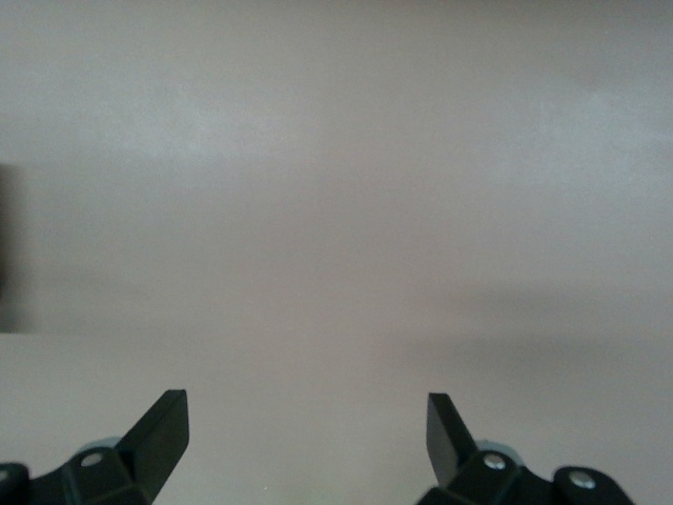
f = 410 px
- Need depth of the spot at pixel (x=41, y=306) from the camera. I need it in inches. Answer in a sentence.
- The range from the camera to the spot at pixel (x=41, y=306) is 24.0 in.
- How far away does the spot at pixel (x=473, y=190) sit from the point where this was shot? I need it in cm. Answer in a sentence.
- Measured from the camera, the spot at pixel (x=473, y=190) is 55.8 cm away.
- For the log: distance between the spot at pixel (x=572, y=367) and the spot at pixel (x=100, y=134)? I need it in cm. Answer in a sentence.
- A string stretched from the spot at pixel (x=572, y=367) to the spot at pixel (x=100, y=134) would measure 75.5 cm.
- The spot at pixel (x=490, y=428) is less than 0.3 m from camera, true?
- no
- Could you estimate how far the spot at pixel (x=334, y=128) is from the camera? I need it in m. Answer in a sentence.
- From where the picture was taken, the spot at pixel (x=334, y=128) is about 0.553 m away.
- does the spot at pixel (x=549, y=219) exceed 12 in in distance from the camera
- yes
